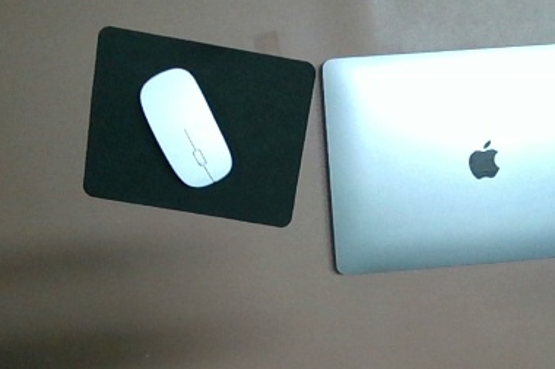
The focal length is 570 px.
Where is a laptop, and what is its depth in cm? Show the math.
Pixel: (473, 156)
Opposite edges: (476, 50), (489, 261)
Apparent size = sqrt((489 - 476)^2 + (261 - 50)^2) = 211 px
Physical size: about 20.8 cm
Depth = focal length * physical size / apparent size = 570 * 20.8 / 211 = 56.2 cm
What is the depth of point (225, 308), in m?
0.580
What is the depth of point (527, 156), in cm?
55.9
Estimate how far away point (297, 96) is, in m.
0.543
